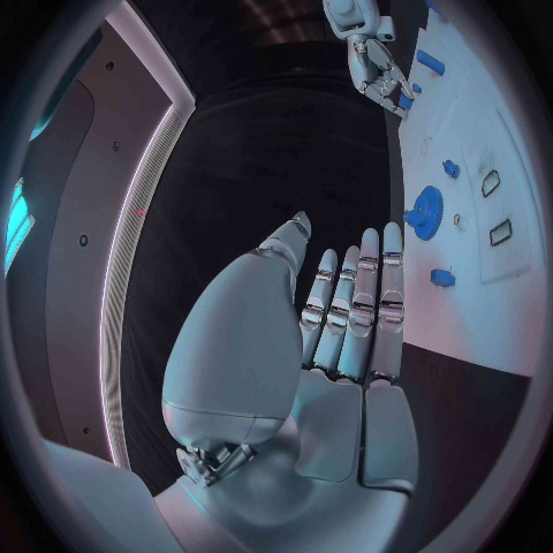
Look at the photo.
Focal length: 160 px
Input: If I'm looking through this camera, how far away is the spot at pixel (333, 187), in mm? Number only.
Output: 641
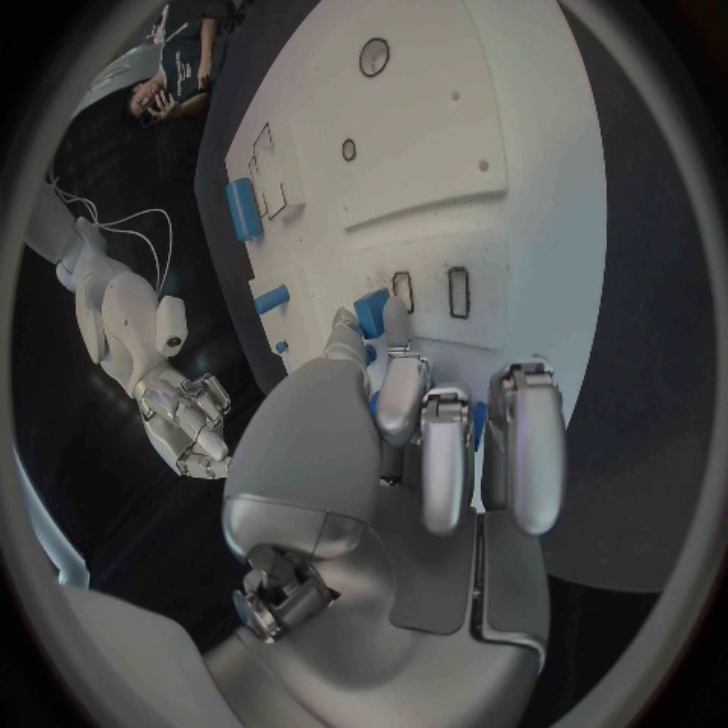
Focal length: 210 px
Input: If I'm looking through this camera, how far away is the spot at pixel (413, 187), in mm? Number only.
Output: 97
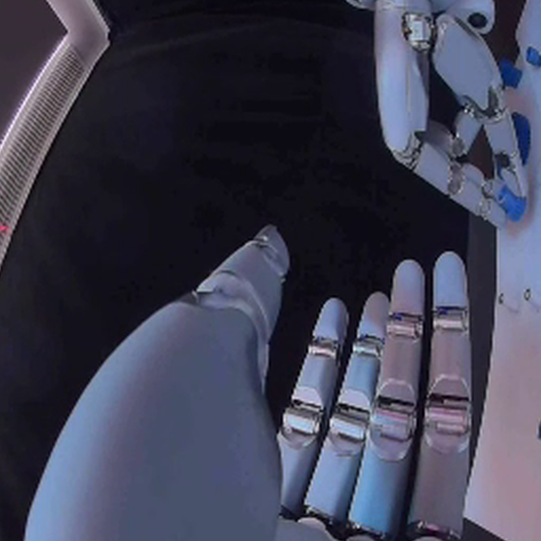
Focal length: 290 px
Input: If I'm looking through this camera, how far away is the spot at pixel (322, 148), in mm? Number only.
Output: 799
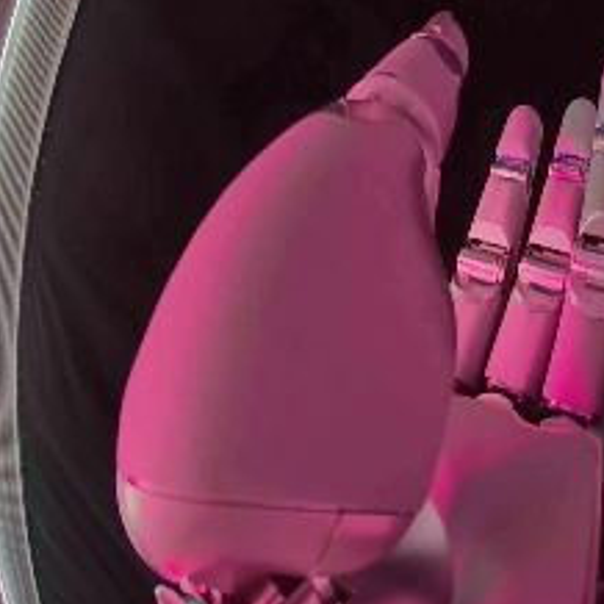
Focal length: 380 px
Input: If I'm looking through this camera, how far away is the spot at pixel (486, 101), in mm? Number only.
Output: 526
